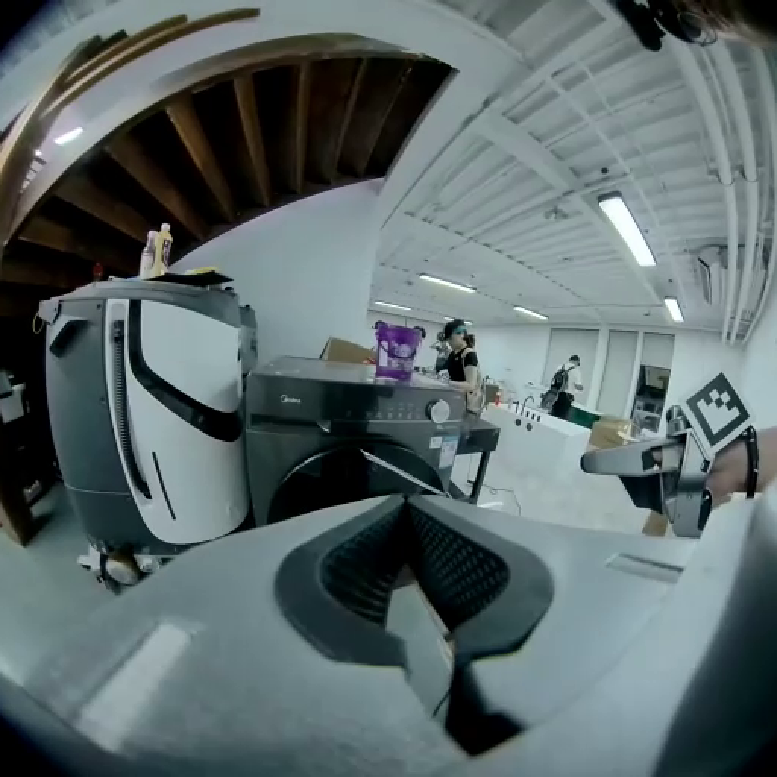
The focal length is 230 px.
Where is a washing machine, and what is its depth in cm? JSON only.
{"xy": [334, 433], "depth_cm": 53.4}
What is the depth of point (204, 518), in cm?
55.0
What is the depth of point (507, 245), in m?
2.725
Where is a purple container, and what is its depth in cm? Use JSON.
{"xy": [398, 343], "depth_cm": 76.1}
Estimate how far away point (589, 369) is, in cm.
477.4
